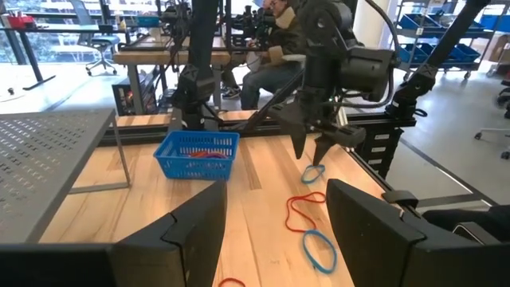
the blue basket at <183, 167> width - 159mm
the blue basket at <183, 167> z-depth - 493mm
